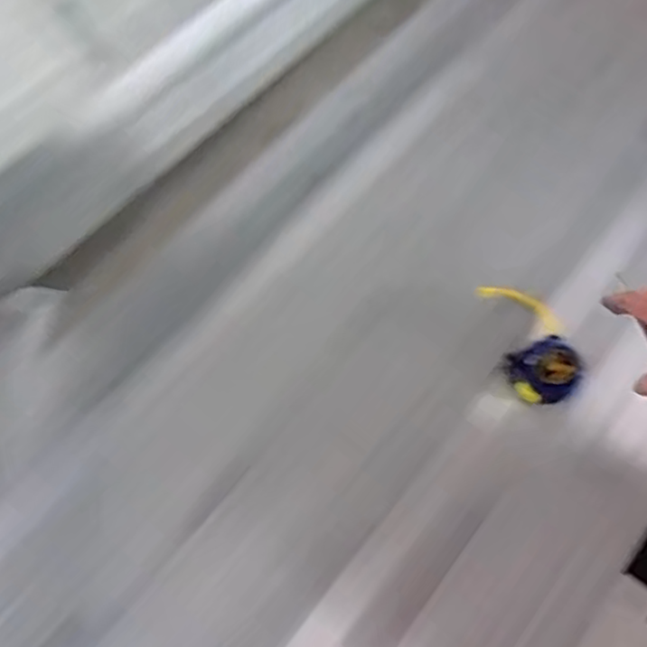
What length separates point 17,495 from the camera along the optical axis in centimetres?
71.5

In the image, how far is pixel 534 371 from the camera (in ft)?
2.083

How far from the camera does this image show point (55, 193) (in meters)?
1.338

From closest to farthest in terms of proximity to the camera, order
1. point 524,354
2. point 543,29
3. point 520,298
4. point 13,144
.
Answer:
point 524,354 < point 520,298 < point 543,29 < point 13,144

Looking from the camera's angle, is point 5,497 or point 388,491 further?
point 388,491

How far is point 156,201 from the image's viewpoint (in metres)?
1.433

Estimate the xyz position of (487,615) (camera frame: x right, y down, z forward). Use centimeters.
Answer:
(22.3, 39.8, 87.8)

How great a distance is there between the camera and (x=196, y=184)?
1.415 m

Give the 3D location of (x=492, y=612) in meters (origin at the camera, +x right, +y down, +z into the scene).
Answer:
(0.231, 0.393, 0.878)

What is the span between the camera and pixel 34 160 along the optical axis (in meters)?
1.295

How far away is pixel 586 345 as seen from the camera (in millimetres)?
1010

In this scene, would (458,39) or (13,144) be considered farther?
(13,144)

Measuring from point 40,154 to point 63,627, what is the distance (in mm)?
941

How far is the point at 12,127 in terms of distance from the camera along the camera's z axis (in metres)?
1.250

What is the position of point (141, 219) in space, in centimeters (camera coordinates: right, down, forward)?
(-40.0, -22.9, 141.4)

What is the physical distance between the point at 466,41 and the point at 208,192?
2.227 ft

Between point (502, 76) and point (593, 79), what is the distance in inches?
4.61

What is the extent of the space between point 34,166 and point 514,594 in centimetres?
116.5

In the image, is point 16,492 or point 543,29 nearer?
point 16,492

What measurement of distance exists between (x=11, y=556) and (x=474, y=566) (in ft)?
1.954

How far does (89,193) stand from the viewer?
1.363m

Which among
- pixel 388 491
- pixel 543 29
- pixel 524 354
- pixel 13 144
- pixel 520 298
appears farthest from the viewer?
pixel 13 144

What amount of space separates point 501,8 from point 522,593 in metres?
0.770
